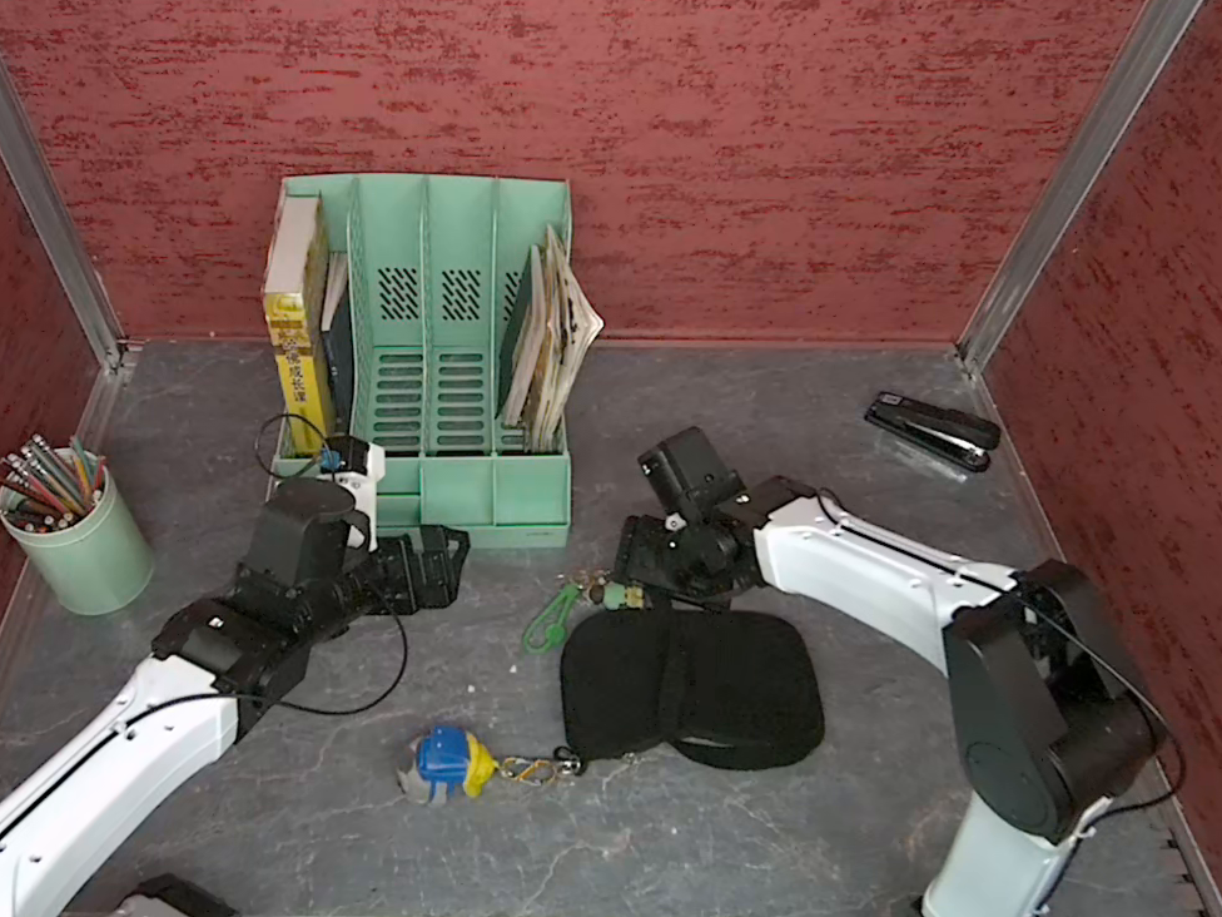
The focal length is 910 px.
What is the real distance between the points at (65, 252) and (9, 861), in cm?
85.8
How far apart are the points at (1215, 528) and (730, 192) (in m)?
0.593
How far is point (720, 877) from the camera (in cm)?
81.6
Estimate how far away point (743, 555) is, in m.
0.688
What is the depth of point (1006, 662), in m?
0.484
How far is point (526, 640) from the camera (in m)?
0.960
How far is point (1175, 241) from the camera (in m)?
0.911
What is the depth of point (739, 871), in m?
0.822
